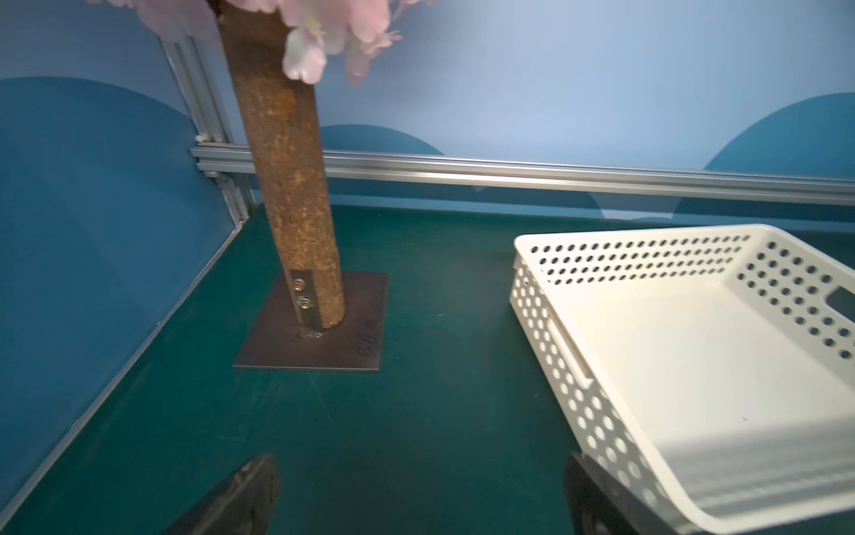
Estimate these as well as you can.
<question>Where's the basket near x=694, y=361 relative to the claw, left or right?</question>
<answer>Right, that's it.</answer>
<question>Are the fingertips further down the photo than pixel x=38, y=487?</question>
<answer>No.</answer>
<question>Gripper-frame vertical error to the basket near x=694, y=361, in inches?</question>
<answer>Go 4.5in down.</answer>
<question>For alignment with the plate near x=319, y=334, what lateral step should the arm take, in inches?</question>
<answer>Best guess: 4.2in to the left.</answer>
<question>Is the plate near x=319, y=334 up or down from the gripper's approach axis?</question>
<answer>You'd move down.</answer>
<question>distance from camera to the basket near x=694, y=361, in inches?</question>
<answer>The camera is 12.2in from the basket near x=694, y=361.</answer>
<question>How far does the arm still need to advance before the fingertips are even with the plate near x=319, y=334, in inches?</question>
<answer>Approximately 7.6in.</answer>
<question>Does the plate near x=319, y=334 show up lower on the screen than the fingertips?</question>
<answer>No.</answer>
